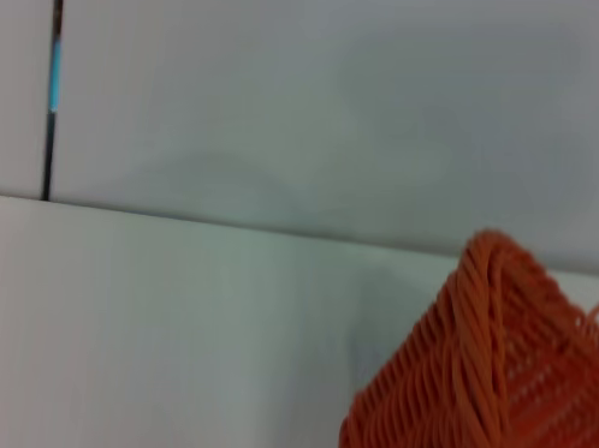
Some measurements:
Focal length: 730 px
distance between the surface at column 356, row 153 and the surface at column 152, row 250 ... 13.2cm.
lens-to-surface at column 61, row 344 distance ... 38.6cm.
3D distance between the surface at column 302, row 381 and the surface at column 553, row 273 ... 21.0cm.
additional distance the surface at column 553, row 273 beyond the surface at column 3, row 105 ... 15.1cm.
